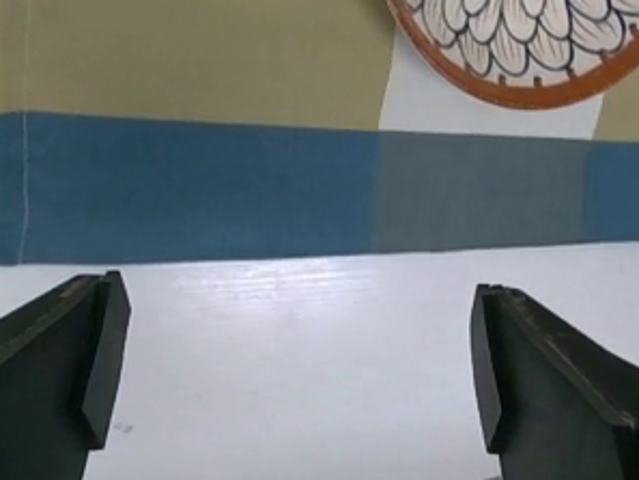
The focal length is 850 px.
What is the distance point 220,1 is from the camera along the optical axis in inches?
13.50

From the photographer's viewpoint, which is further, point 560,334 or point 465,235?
point 465,235

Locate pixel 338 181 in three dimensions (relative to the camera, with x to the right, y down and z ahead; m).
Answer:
(0.009, -0.028, 0.398)

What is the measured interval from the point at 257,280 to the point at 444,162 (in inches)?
4.34

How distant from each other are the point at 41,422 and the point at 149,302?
0.870 feet

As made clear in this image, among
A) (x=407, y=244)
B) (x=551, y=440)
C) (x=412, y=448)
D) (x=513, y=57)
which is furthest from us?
(x=412, y=448)

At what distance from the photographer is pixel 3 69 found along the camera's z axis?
0.313m

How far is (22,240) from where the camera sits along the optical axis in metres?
0.337

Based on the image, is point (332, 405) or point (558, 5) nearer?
point (558, 5)

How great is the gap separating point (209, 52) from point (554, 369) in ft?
0.890

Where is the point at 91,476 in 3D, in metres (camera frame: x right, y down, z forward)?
(-0.107, 0.111, 0.402)

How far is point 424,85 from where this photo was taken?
0.401 meters

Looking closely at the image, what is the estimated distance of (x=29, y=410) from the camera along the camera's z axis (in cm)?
11.5

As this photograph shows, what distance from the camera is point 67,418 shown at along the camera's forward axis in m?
0.132

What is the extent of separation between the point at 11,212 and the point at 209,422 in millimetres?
151

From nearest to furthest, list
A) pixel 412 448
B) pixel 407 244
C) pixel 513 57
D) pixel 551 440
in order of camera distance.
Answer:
pixel 551 440 < pixel 513 57 < pixel 407 244 < pixel 412 448

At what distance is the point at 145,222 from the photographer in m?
0.361

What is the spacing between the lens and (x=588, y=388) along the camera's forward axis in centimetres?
9.6

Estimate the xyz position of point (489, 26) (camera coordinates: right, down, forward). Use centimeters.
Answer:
(8.1, -10.1, 39.6)

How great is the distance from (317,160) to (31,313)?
0.885 ft

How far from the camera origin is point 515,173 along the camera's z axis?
0.446m

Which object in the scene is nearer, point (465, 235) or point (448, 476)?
point (465, 235)

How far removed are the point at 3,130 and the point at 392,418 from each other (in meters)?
0.267
